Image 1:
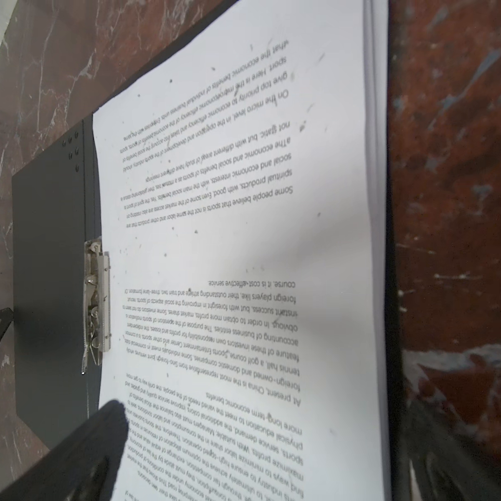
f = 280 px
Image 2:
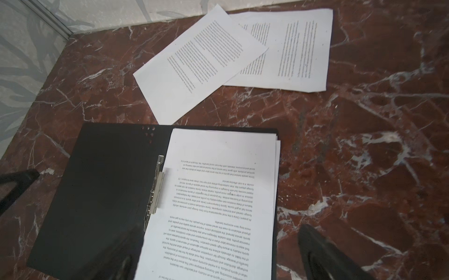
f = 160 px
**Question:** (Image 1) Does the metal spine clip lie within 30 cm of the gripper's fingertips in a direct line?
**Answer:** yes

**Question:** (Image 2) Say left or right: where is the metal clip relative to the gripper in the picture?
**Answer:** left

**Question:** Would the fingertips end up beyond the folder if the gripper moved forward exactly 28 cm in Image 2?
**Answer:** yes

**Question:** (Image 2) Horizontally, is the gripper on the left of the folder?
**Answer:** no

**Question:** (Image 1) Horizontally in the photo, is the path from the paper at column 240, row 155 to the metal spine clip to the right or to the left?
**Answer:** left

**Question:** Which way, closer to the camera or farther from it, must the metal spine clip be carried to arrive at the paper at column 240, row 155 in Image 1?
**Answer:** closer

